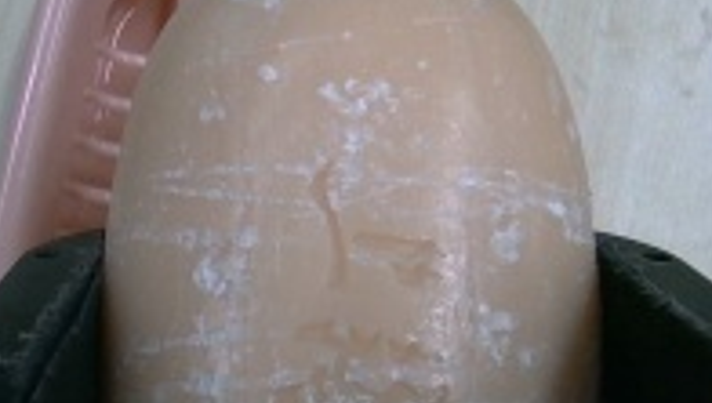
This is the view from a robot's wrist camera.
the peach-coloured soap bar at (346, 310) camera distance:
0.074 m
more remote of the soap dish at (81, 74) and the spot at pixel (615, 288):
The soap dish at (81, 74)
lens-to-spot at pixel (12, 372) distance:
0.063 m
